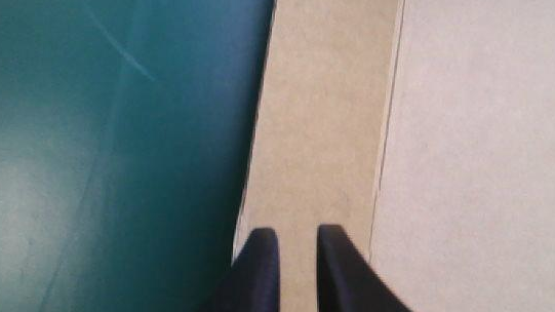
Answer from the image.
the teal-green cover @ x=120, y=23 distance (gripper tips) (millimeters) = 190
